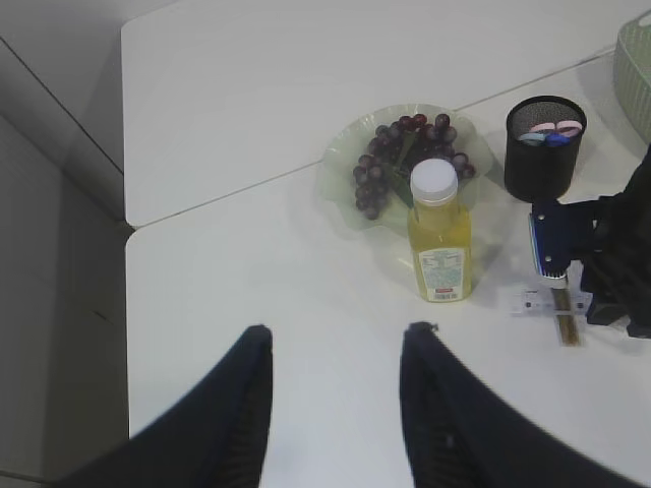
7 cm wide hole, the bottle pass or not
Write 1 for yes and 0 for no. 1
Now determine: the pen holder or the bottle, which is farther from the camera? The pen holder
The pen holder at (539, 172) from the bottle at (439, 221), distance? Roughly 19.4 cm
